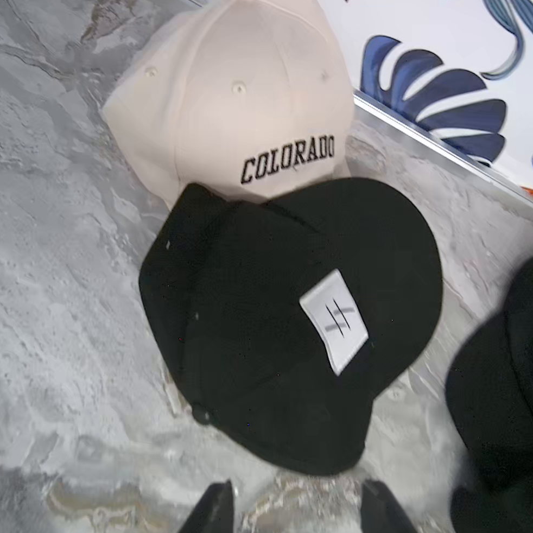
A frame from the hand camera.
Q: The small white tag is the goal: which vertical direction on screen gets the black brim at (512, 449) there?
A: up
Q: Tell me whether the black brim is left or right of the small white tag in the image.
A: right
